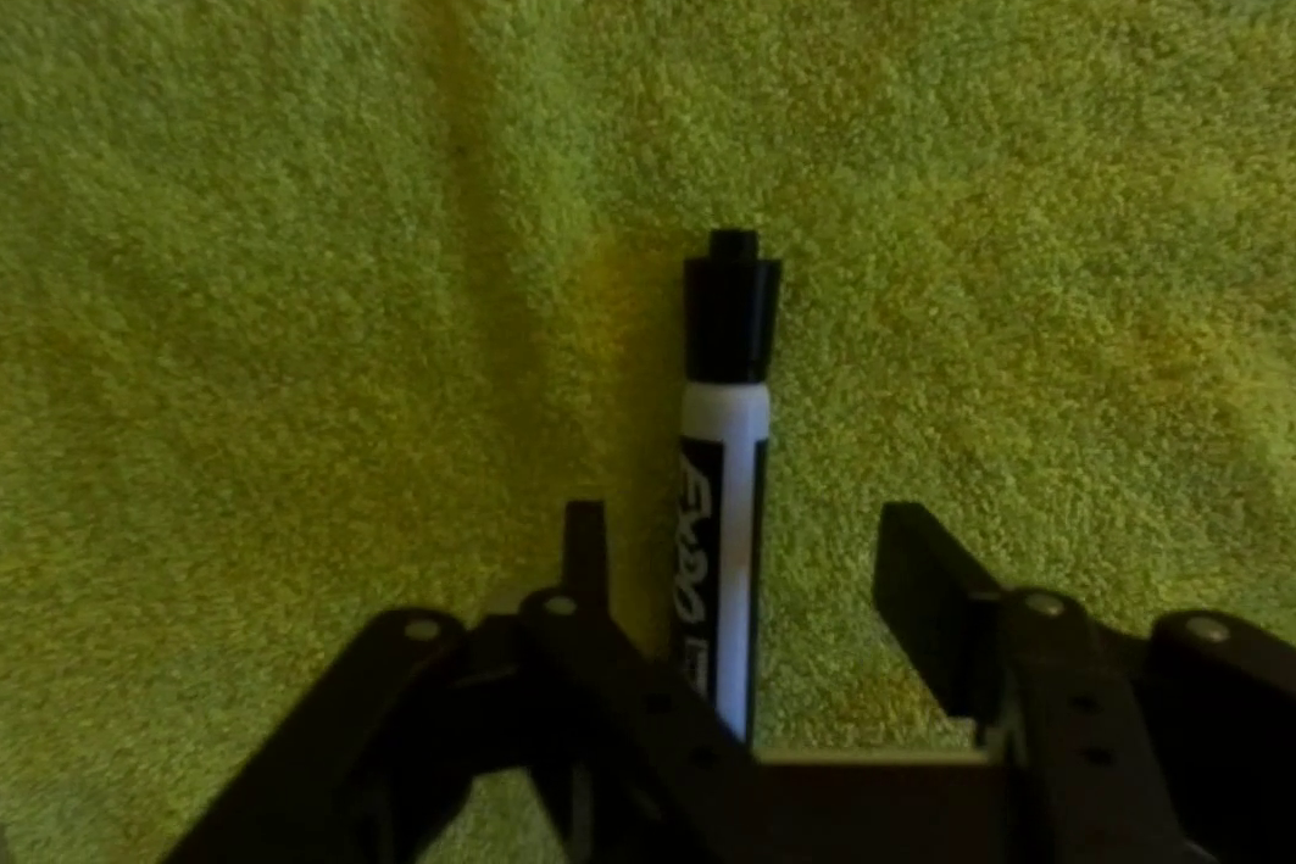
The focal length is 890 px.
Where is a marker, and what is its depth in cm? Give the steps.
Pixel: (728, 414)
Edge pixels: (681, 483), (764, 487)
Apparent size = √((764 − 681)² + (487 − 483)²) = 83 px
Actual size ≈ 1.6 cm
Depth = focal length × actual size / apparent size = 890 × 1.6 / 83 = 17.2 cm
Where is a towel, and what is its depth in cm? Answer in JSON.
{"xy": [224, 354], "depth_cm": 18.1}
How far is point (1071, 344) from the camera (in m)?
0.178
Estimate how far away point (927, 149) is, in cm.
17.1
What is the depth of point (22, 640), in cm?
19.4
